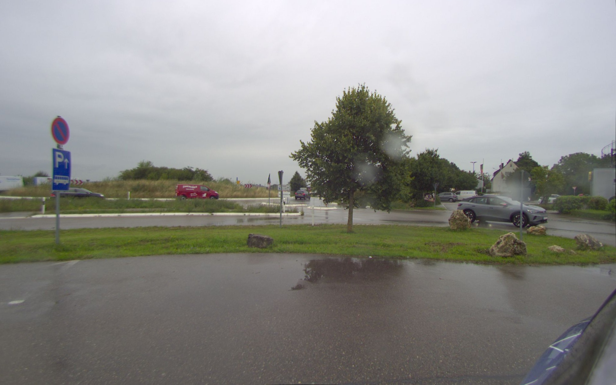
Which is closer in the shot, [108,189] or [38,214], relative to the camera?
[38,214]

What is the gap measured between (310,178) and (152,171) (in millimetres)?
48190

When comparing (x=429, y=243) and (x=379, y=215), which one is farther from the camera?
(x=379, y=215)

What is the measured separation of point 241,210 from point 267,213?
6.83 feet

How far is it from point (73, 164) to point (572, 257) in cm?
1180

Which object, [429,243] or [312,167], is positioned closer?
[429,243]

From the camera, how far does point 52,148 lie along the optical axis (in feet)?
22.2

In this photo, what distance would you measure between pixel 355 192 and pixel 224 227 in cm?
796

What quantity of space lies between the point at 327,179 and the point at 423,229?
588 centimetres

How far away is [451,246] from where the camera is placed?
8288 millimetres

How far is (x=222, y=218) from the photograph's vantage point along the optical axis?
21.9 meters

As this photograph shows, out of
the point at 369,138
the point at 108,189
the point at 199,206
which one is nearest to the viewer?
the point at 369,138

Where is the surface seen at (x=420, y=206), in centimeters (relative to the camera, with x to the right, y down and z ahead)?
(1290, 191, 3529)

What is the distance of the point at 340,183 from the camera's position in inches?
498

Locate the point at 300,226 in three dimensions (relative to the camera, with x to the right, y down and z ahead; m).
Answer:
(-0.17, 2.00, 17.43)

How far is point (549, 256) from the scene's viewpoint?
25.0 ft

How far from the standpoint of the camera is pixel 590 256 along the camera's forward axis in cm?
746

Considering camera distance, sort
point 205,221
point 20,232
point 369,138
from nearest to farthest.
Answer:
point 369,138 → point 20,232 → point 205,221

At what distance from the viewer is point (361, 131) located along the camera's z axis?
38.5 feet

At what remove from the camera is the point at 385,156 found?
470 inches

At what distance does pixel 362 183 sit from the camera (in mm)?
13591

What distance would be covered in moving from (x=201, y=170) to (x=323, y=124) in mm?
51286

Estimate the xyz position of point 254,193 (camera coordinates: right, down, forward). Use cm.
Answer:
(-736, 64, 4736)
